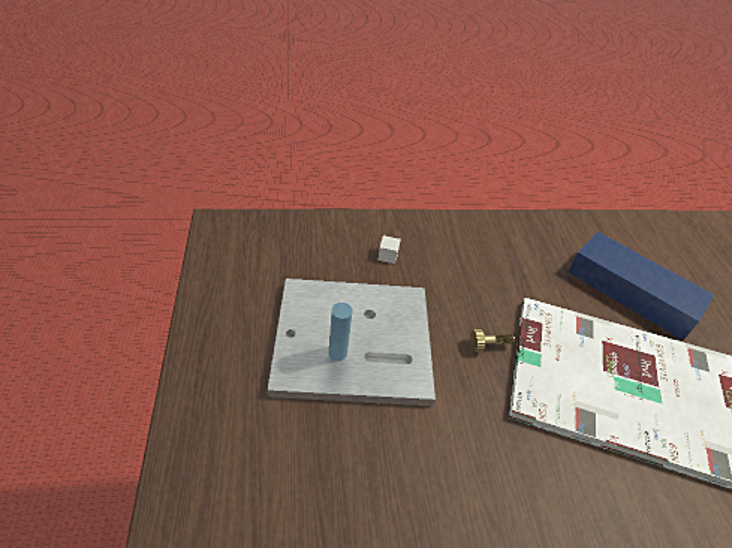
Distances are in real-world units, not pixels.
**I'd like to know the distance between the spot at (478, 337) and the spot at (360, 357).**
102 millimeters

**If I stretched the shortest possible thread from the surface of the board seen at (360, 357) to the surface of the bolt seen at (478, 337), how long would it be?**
37 millimeters

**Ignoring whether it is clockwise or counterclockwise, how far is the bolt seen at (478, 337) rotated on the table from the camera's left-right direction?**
7°

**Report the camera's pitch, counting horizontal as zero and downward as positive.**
46°

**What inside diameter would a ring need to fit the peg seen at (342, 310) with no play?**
16 millimeters

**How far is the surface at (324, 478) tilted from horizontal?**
0°

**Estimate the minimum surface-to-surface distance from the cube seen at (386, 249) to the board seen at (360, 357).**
39 millimeters

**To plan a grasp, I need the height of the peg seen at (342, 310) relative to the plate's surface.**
54 millimeters

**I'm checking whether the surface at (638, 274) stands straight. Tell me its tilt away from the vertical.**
90°

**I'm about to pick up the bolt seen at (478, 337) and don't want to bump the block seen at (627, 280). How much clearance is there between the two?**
124 millimeters

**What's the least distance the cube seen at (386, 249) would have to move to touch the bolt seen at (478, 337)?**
107 millimeters

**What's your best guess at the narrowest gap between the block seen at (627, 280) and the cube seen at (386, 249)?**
176 millimeters

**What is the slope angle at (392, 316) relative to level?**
0°

